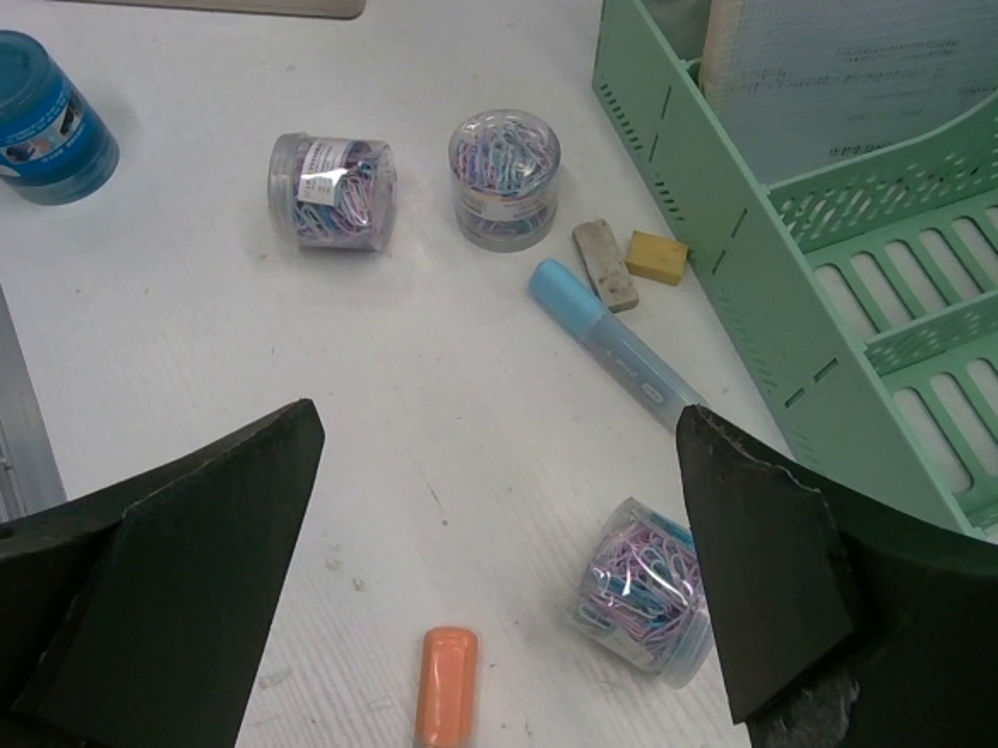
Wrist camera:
Q: From the tips of the fingers, how far forward along the approach axis is the blue marker near (557, 290)? Measure in cm. Just the number.
A: 16.6
Q: In which direction and by how much should the end effector translate sideways to align with the blue marker near (557, 290)? Measure in cm. Just the number. Count right as positive.
A: 2.1
Q: is the orange-capped marker near (451, 649) left of the jaws
A: yes
Q: The blue jar near (43, 141) - right of the hand or not?
A: no
Q: camera to the orange-capped marker near (451, 649) distance pls
Measure in cm. Just the number.
A: 28.5
